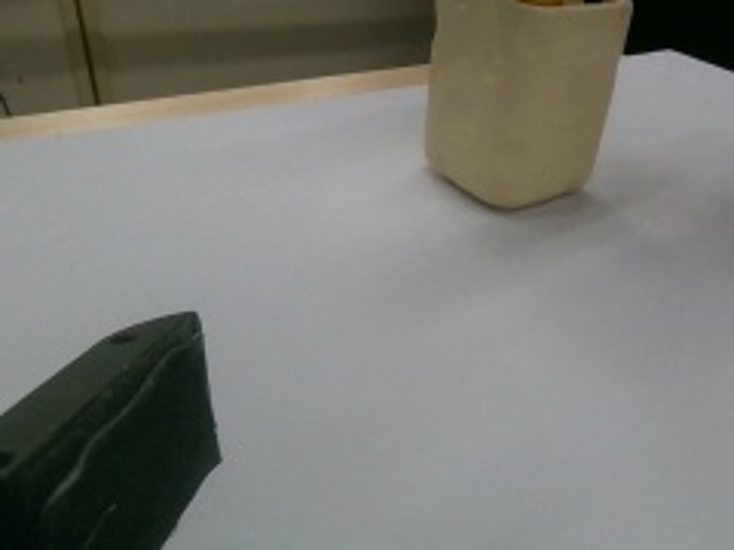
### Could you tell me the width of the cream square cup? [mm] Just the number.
97

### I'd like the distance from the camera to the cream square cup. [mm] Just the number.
311

